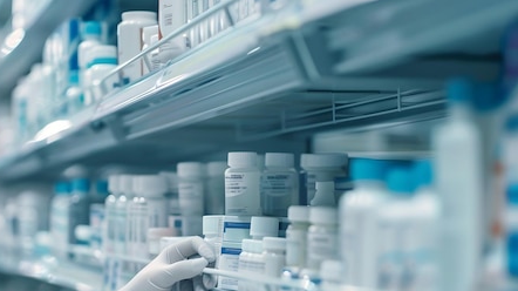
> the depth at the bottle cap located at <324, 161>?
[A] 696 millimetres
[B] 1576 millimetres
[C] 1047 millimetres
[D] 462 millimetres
B
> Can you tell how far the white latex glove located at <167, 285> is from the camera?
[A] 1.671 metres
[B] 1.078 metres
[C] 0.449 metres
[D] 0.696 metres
A
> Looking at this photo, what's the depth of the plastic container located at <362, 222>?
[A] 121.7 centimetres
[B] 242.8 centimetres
A
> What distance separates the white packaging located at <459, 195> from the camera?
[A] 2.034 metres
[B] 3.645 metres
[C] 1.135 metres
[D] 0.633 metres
C
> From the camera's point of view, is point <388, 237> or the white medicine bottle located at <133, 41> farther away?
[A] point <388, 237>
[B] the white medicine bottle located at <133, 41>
B
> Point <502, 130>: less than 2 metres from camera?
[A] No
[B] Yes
B
